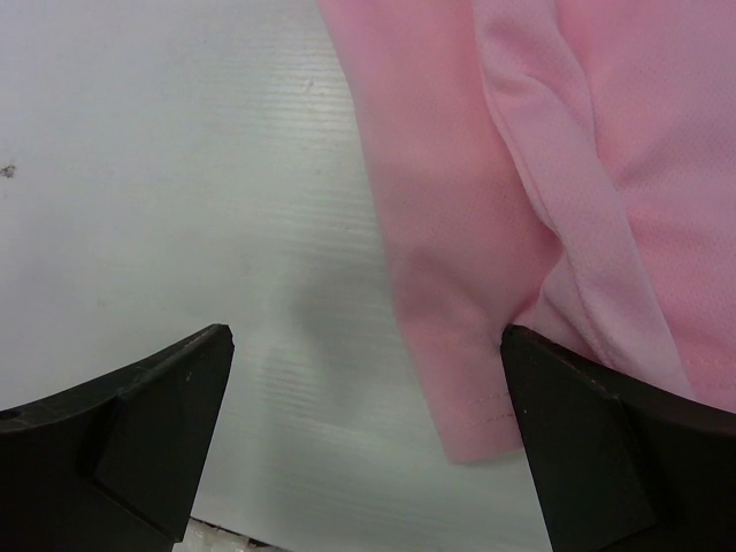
Find the distance between point column 472, row 61 and the camera. (Unit: cm) Leave out the unit.
15.2

Depth-wise, which is further back, point column 93, row 125 or point column 443, row 304?
point column 93, row 125

Check which of point column 711, row 143 and point column 167, row 426 is farther from the camera.
point column 711, row 143

Need the closer of point column 90, row 90 and point column 519, row 489 to the camera.
point column 519, row 489

How much distance lies between point column 472, row 61 and point column 711, row 143, point to point in cm? Leave out the unit.
7.6

